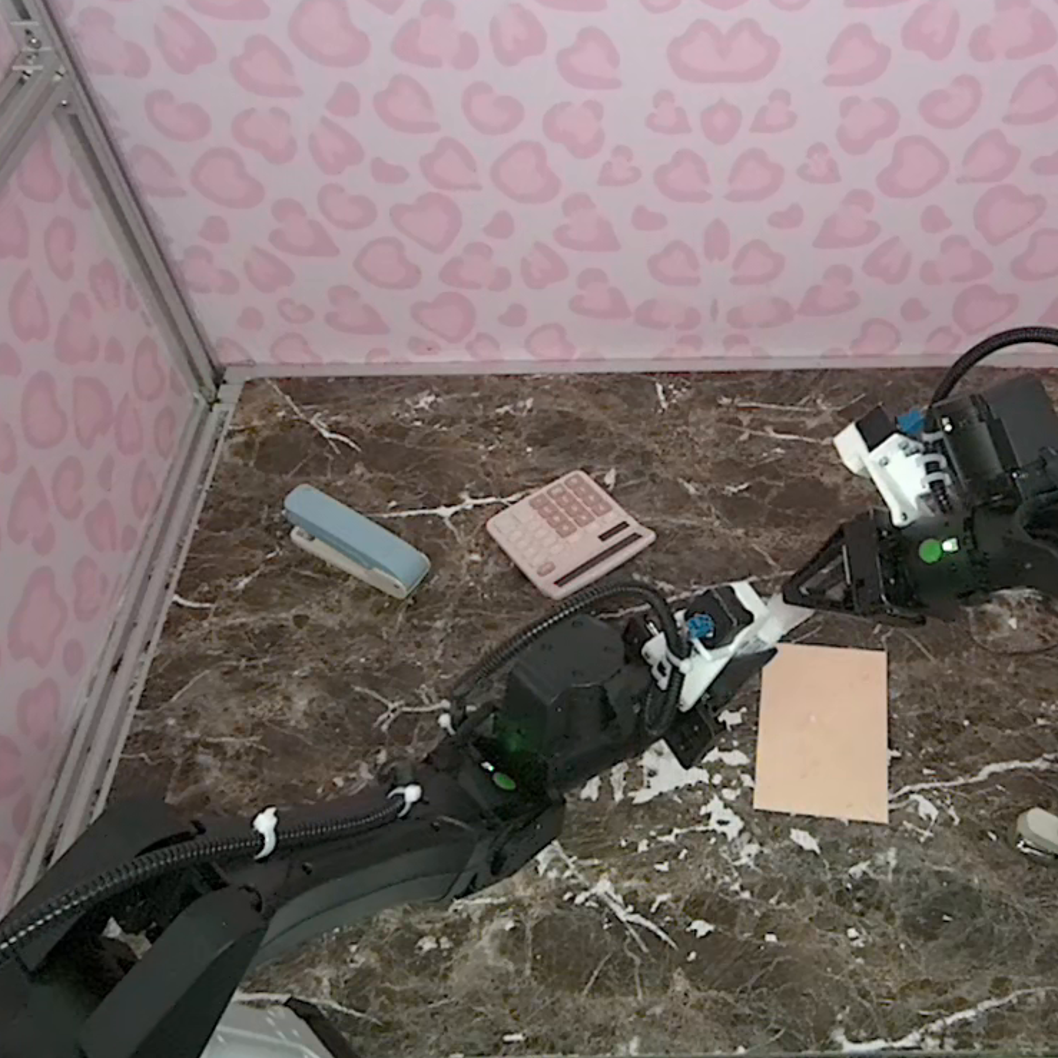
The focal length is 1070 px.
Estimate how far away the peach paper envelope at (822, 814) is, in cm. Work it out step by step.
Endpoints: (756, 805), (889, 823)
True size: about 11.1 cm
Apparent size = sqrt((889 - 756)^2 + (823 - 805)^2) = 134 px
Distance from the camera = focal length * true size / apparent size = 1070 * 11.1 / 134 = 88.6 cm
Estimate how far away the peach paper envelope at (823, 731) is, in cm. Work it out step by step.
Endpoints: (823, 646), (823, 816)
True size: about 15.8 cm
Apparent size = 816 - 646 = 170 px
Distance from the camera = focal length * true size / apparent size = 1070 * 15.8 / 170 = 99.4 cm
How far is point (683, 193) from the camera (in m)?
1.101
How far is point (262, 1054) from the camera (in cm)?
56.9
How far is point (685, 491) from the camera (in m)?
1.120
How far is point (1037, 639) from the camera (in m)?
1.009
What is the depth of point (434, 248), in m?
1.148
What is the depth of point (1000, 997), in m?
0.807
